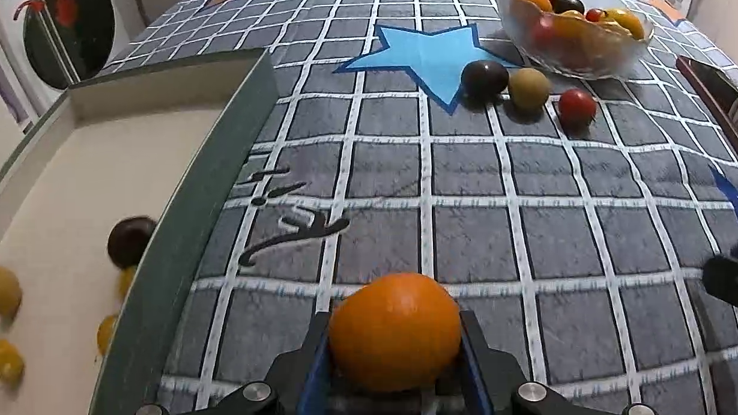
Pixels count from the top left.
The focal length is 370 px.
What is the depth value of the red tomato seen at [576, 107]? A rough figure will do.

Approx. 18 centimetres

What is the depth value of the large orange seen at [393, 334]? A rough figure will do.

Approx. 9 centimetres

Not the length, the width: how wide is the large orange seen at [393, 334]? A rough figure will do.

Approx. 4 centimetres

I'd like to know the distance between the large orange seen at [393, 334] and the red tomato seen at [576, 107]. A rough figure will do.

Approx. 16 centimetres

